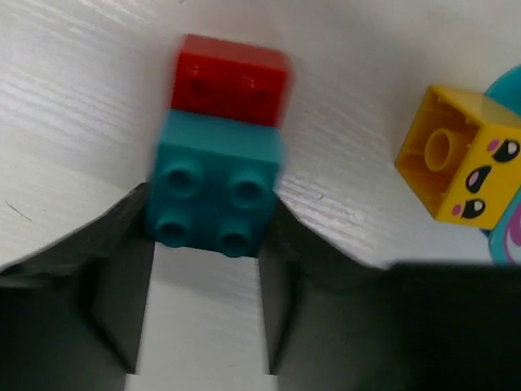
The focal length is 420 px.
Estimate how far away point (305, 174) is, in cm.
14.9
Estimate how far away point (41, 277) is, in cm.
6.5
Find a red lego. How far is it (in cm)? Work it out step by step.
Location: (225, 79)
Edges: (176, 70), (288, 90)
Span in pixels = √((288 − 176)² + (90 − 70)²) = 114 px
True span ≈ 3.1 cm
Depth = focal length × true span / span in pixels = 420 × 3.1 / 114 = 11.4 cm
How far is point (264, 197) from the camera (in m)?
0.107
